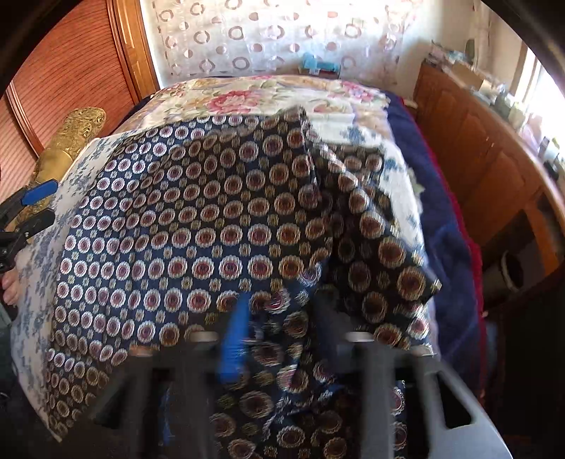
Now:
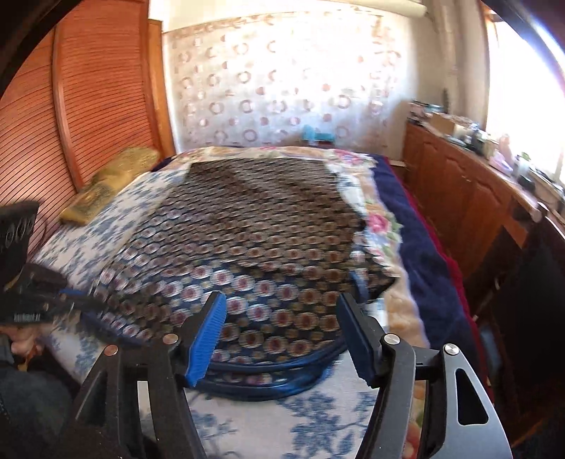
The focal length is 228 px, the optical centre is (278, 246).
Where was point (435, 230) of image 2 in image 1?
[445, 182]
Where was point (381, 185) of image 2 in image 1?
[397, 131]
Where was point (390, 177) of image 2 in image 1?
[407, 122]
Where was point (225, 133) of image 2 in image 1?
[212, 63]
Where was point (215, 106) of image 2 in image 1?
[201, 35]
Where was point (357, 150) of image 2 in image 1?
[365, 84]
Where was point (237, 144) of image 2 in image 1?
[225, 74]
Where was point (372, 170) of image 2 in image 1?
[385, 109]
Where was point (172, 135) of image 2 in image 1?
[152, 70]
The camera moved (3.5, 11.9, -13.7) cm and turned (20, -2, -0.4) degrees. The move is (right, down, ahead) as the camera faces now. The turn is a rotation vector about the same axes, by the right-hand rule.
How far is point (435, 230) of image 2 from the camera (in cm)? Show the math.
Match in image 1: (445, 182)
Lens distortion: too large to triangulate
Depth: about 137.0 cm
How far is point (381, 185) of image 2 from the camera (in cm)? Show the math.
Match in image 1: (397, 131)
Lens distortion: too large to triangulate
Depth: about 103.0 cm
